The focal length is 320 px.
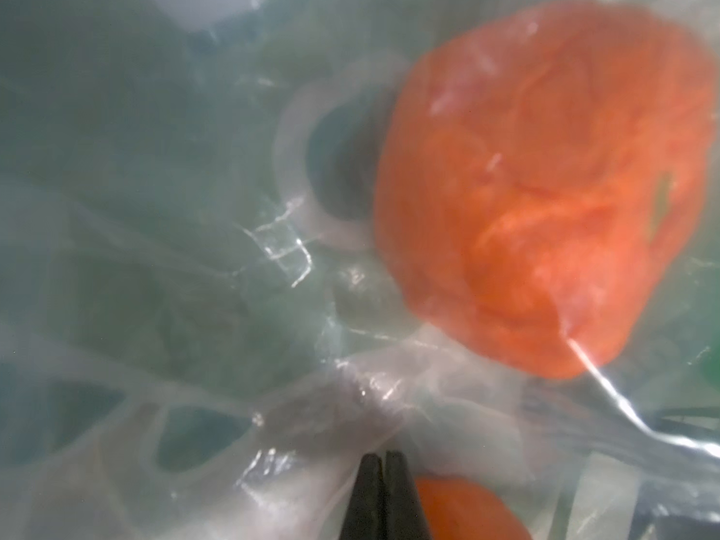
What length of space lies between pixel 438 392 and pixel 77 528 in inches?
3.75

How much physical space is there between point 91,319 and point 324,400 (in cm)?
5.5

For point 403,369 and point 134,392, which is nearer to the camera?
point 134,392

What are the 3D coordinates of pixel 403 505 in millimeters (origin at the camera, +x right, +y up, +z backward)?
(10, -47, -67)

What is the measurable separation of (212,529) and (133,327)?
0.185 ft

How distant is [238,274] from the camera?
0.071 meters

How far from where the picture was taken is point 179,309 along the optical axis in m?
0.069

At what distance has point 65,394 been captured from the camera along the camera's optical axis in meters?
0.066

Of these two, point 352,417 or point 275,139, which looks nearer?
point 275,139

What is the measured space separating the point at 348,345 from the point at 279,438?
3.0 centimetres

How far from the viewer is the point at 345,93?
0.208 feet

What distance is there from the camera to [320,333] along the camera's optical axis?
0.084 meters

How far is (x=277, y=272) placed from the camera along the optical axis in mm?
72

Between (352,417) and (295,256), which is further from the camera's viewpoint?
(352,417)

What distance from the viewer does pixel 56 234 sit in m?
0.059

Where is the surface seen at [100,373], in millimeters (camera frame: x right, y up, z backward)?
(-51, -19, -67)

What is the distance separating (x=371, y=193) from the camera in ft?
0.234

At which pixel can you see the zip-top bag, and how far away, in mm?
(204, 295), 70 mm
